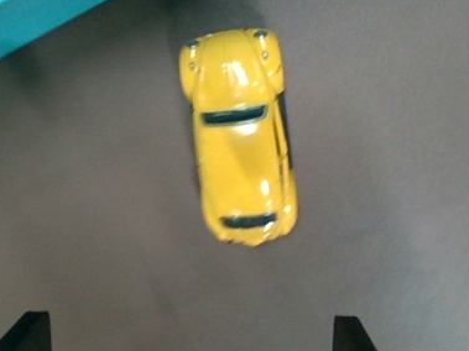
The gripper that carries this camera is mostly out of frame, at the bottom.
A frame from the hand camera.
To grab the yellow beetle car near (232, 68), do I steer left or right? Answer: right
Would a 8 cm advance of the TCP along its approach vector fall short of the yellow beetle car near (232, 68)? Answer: nope
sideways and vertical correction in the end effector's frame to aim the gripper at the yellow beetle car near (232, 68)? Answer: 1.4 cm to the right, 9.9 cm up
